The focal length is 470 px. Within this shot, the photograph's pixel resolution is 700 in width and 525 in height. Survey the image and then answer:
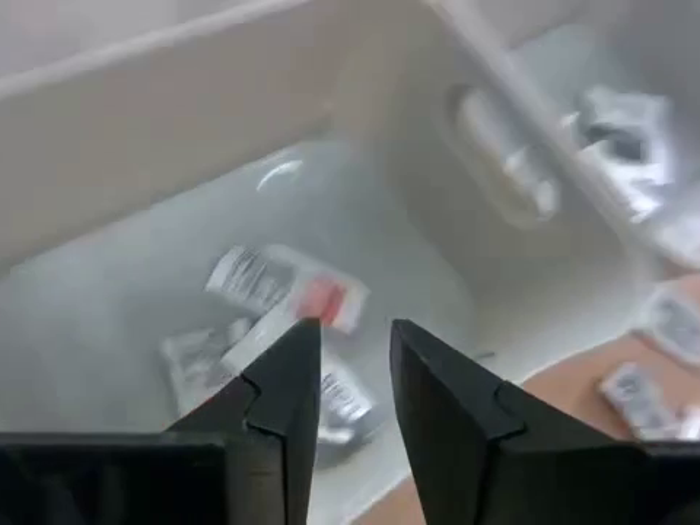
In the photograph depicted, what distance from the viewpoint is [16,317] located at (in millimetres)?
158

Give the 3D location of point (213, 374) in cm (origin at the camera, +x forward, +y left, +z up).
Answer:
(17.1, 5.0, -4.1)

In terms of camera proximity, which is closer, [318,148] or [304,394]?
[304,394]

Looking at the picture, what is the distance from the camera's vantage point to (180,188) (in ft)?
0.62

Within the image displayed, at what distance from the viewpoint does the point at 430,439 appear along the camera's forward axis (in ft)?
0.27

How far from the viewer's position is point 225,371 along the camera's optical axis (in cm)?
17.2

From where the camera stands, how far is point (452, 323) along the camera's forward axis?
0.683 ft

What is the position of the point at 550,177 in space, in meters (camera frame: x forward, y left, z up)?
(0.159, -0.065, 0.028)

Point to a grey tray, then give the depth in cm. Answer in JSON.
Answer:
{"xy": [110, 174], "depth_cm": 15.6}

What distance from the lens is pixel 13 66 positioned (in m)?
0.20

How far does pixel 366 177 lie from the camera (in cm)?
22.1

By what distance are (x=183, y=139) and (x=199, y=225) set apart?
3.9cm

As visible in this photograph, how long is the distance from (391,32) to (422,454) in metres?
0.15

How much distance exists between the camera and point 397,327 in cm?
10.3

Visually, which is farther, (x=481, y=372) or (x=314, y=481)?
(x=314, y=481)

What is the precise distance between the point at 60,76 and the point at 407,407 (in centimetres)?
11.6

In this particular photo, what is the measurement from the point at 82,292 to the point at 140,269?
0.02m

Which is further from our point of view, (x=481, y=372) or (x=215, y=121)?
(x=215, y=121)
